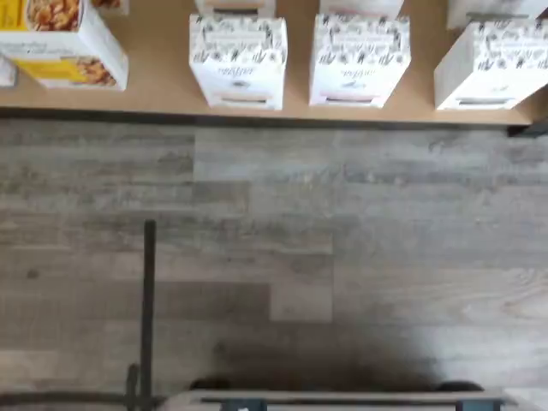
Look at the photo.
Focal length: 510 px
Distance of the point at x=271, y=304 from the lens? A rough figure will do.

about 88 centimetres

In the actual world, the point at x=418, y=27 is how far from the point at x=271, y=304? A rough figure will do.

about 52 centimetres

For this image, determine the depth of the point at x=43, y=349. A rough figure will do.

about 87 centimetres

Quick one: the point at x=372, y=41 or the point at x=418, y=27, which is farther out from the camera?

the point at x=418, y=27

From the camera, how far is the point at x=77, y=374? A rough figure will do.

about 87 centimetres

